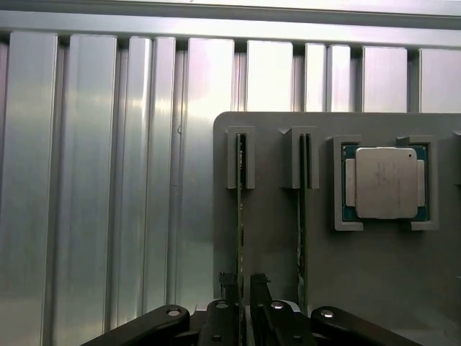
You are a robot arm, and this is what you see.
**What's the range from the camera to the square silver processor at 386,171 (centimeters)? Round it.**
Approximately 17 centimeters

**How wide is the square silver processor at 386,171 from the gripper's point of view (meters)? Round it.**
Approximately 0.04 meters

